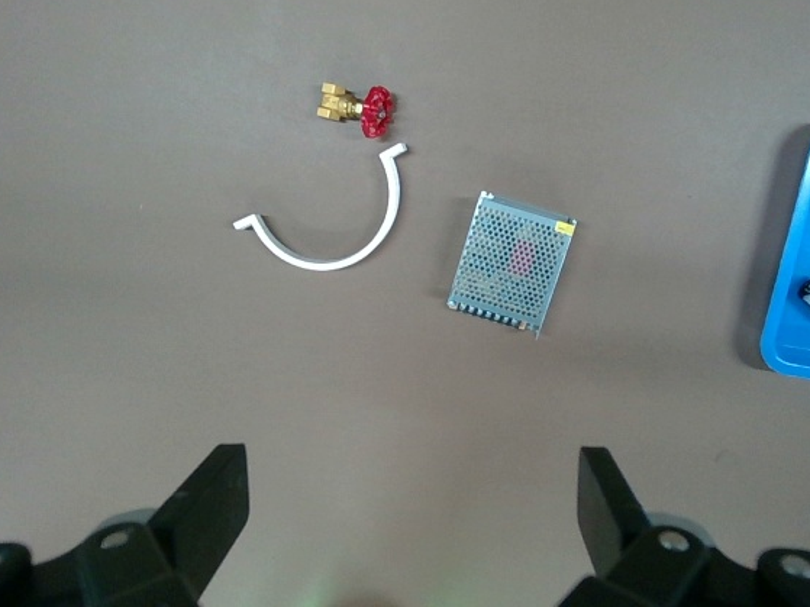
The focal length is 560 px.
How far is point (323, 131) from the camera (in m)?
0.592
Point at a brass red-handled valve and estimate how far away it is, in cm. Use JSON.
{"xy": [374, 110], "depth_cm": 54.5}
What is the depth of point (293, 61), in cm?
58.1
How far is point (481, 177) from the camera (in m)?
0.593
